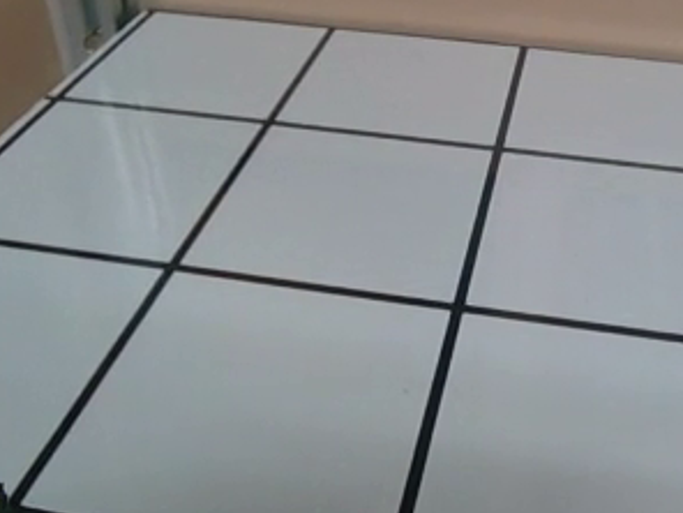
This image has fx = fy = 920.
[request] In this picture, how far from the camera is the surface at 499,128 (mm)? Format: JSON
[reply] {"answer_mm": 385}
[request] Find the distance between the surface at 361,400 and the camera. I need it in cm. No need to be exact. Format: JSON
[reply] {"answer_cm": 27}
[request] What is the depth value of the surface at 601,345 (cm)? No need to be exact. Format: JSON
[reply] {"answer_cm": 28}
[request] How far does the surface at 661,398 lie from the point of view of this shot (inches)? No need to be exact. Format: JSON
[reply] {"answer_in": 10}
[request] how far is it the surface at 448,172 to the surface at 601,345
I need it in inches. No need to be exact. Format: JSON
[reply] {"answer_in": 4}
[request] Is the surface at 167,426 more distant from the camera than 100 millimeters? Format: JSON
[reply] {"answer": true}
